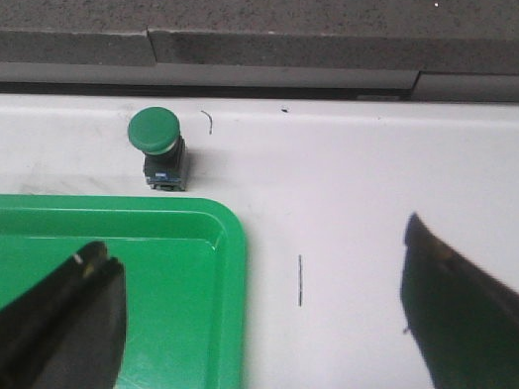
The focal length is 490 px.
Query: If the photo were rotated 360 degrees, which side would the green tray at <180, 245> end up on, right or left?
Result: left
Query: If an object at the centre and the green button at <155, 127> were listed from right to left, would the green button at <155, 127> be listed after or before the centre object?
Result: after
